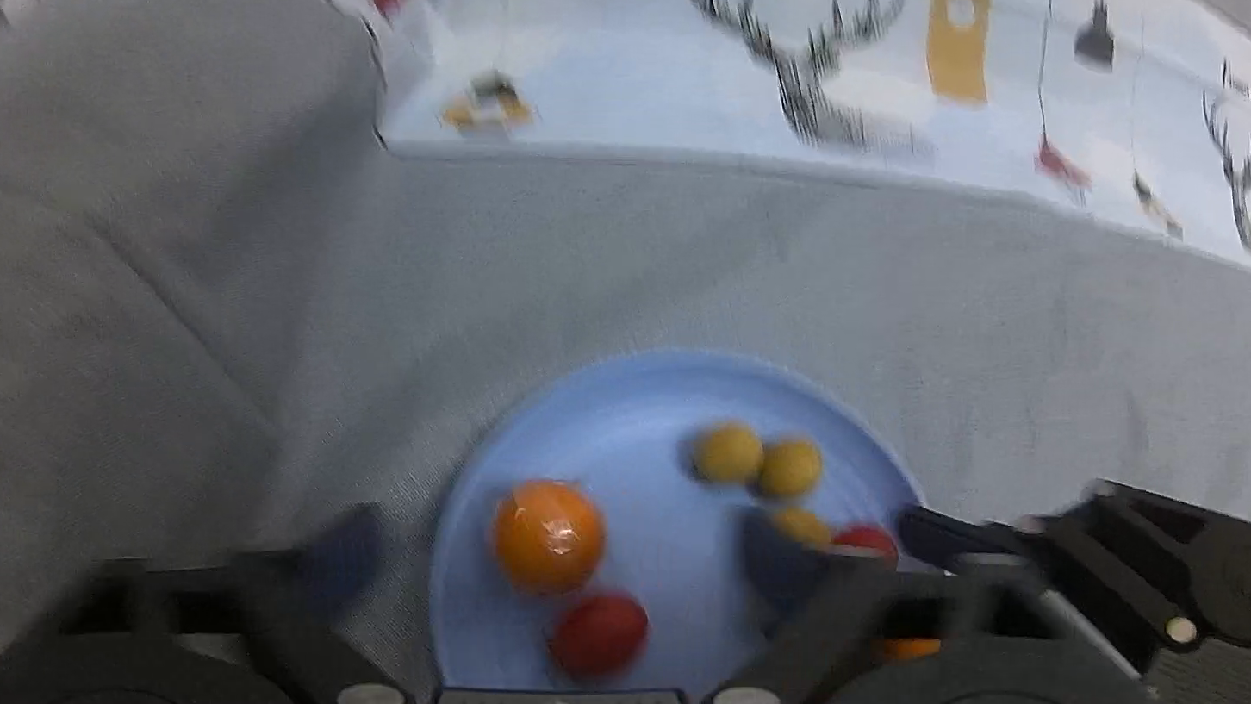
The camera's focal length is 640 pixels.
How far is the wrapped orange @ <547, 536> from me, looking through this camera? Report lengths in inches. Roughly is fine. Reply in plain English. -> From the lens, the wrapped orange @ <547, 536> is about 7 in away.
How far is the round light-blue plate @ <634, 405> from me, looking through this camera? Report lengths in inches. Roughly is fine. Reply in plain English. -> From the lens, the round light-blue plate @ <634, 405> is about 10 in away.
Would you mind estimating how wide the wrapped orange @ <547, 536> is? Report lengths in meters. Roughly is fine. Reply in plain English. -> The real-world width of the wrapped orange @ <547, 536> is close to 0.04 m.
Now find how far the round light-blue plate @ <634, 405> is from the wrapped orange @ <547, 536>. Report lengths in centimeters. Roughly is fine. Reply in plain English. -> A straight line from the wrapped orange @ <547, 536> to the round light-blue plate @ <634, 405> would be 8 cm long.
